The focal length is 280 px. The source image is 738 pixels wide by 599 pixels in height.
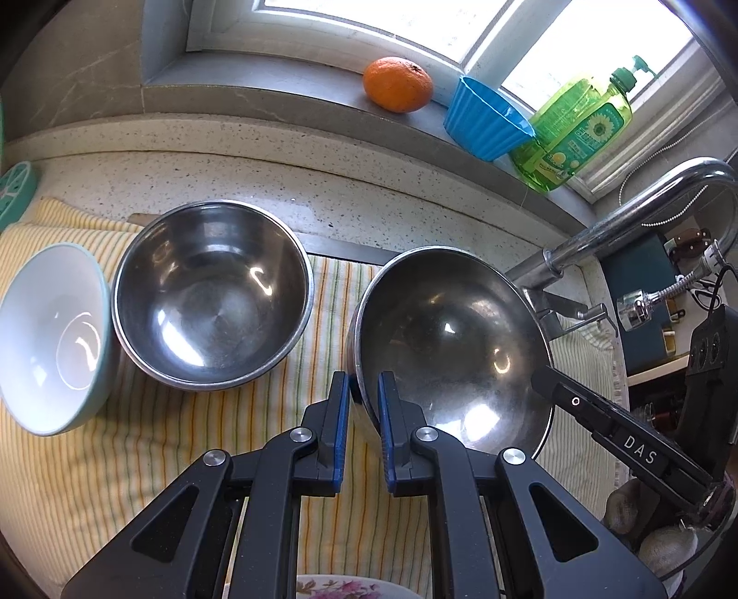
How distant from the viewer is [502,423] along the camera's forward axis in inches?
6.28

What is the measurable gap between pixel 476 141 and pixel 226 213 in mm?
273

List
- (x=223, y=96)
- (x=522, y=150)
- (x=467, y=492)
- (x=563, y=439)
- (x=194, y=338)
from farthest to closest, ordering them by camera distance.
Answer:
(x=522, y=150), (x=563, y=439), (x=223, y=96), (x=194, y=338), (x=467, y=492)

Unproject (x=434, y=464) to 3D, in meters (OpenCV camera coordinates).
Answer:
(0.018, 0.042, 0.064)

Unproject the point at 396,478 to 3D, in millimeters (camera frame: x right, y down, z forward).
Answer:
(8, 44, 63)

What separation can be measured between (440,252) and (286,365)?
0.395ft

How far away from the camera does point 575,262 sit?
209mm

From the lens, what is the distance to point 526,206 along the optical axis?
0.354m

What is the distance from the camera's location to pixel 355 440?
0.171m

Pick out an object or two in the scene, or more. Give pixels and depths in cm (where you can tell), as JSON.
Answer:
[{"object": "white bowl", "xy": [50, 337]}, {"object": "striped cloth", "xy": [138, 461]}, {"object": "big steel bowl", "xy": [449, 346], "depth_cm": 17.8}, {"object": "smaller steel bowl", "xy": [212, 295], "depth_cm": 16.0}]

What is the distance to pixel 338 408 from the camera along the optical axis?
0.092m

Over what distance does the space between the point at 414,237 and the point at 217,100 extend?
0.268 metres

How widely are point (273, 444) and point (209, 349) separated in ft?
0.356

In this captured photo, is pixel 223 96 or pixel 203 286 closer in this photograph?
pixel 203 286

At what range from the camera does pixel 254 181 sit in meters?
0.263

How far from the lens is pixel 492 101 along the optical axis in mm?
275

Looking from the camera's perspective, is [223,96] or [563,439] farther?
[563,439]

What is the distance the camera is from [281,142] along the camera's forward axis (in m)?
0.255
